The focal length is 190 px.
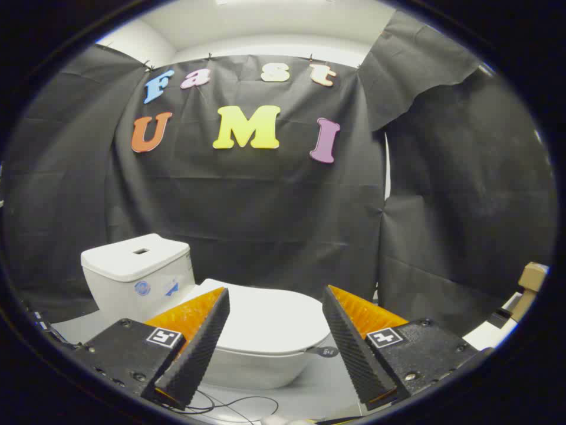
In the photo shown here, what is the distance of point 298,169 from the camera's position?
3.508ft

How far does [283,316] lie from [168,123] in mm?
1433

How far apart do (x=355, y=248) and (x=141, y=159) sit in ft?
5.268

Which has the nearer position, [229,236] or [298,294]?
[298,294]

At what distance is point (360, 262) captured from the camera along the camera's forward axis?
3.461 feet

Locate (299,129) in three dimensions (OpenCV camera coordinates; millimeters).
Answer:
(101, -563, 1026)

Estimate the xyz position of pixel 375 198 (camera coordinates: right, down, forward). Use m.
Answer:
(0.535, -0.093, 1.001)

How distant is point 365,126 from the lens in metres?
0.963

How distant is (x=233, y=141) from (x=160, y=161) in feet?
1.748

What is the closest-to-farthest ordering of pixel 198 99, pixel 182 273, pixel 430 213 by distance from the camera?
pixel 182 273 < pixel 430 213 < pixel 198 99

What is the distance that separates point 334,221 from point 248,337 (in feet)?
2.945

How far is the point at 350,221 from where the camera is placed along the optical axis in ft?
3.549

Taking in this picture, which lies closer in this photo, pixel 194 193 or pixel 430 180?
pixel 430 180

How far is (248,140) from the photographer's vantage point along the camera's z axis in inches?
40.53

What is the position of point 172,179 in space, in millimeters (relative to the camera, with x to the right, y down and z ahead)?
(-707, -249, 1055)

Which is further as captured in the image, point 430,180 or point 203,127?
point 203,127

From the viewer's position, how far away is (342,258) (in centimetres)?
110.8

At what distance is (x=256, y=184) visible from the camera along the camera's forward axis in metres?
1.076

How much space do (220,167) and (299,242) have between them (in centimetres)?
70.3

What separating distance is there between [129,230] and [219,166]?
0.898 metres

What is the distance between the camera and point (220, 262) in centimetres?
114.0

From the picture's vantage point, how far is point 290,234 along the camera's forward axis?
1130 millimetres

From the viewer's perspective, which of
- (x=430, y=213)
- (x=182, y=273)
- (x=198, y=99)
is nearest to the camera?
(x=182, y=273)
